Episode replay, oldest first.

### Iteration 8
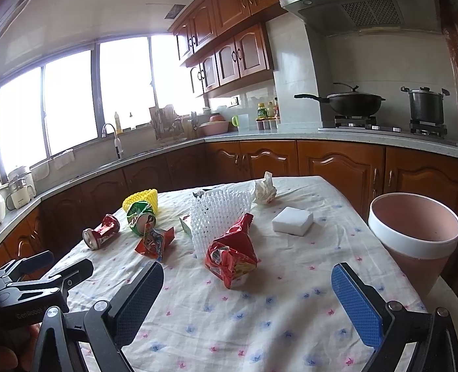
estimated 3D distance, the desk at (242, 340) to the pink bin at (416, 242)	10.4 inches

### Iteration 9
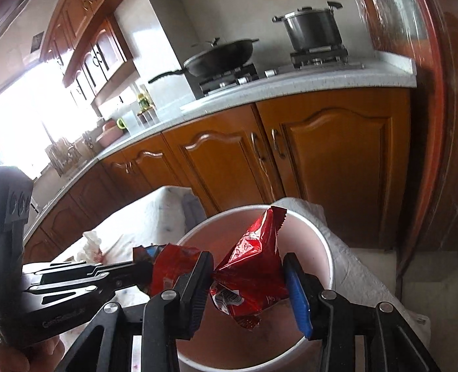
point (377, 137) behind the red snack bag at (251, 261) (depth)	13.3 inches

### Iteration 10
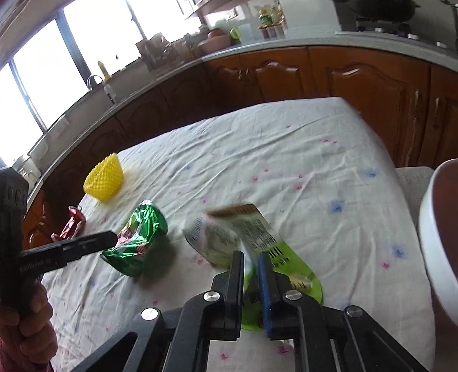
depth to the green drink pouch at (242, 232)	5.4 inches
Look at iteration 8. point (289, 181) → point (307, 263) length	13.5 inches
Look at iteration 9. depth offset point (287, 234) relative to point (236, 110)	-14.2 inches

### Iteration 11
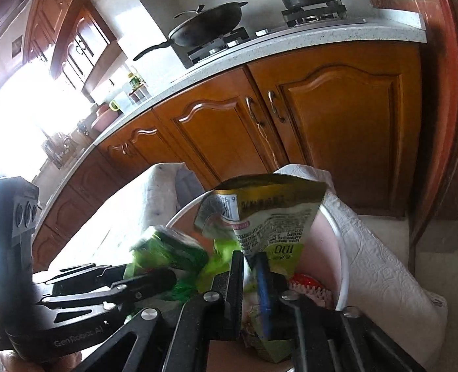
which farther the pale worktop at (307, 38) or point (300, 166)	Point (300, 166)
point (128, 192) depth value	16.4 inches
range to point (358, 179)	23.6 inches
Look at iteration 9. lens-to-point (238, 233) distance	11.1 inches
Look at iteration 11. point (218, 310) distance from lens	2.8 inches
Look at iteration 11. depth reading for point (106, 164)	54.0 inches
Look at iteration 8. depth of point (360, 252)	9.0 inches
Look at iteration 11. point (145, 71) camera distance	38.6 inches
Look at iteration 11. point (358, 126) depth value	18.2 inches
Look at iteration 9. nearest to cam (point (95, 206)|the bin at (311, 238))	The bin at (311, 238)
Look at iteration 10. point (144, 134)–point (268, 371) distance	55.7 inches
